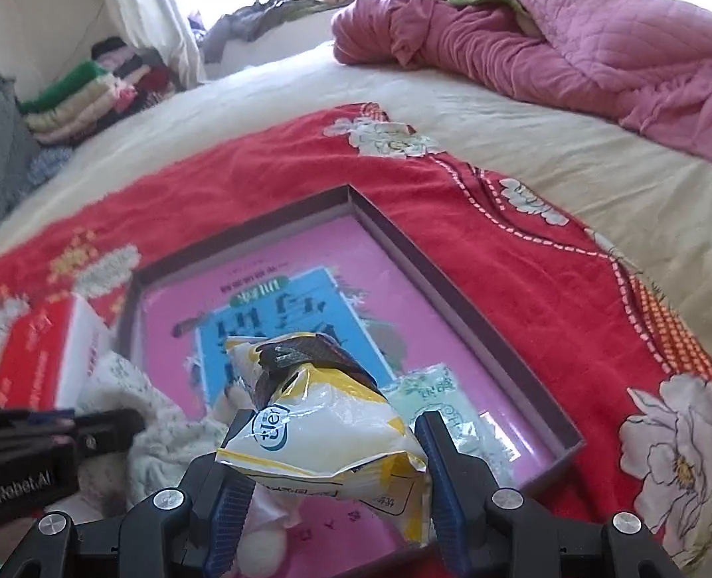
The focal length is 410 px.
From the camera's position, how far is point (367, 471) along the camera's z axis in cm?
9.0

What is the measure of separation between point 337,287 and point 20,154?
1750 mm

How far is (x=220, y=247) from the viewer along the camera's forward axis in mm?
361

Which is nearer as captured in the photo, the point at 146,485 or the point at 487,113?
the point at 146,485

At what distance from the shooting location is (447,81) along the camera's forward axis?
2.476 feet

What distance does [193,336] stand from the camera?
29.8 centimetres

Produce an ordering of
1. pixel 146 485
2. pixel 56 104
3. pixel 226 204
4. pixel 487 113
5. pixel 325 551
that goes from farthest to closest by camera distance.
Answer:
pixel 56 104, pixel 487 113, pixel 226 204, pixel 325 551, pixel 146 485

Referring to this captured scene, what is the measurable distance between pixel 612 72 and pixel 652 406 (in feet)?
1.74

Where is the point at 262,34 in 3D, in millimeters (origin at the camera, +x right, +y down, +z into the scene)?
(-626, -1770, 2385)

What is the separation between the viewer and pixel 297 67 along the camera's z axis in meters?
1.28

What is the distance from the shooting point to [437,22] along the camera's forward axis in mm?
772

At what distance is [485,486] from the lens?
0.270ft

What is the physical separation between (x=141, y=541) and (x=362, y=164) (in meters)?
0.42

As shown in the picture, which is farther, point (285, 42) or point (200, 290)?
point (285, 42)

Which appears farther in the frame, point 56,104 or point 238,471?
point 56,104

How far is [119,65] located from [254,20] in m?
1.00

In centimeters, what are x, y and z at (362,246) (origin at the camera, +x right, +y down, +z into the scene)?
(0.5, -3.5, 34.1)

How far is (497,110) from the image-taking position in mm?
579

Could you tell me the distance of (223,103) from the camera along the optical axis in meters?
1.08

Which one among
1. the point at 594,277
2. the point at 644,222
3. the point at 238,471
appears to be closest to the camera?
the point at 238,471

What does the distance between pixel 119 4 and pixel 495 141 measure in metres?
2.64

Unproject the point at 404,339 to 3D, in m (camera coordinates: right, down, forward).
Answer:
(0.031, 0.032, 0.255)

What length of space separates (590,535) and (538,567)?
21 millimetres
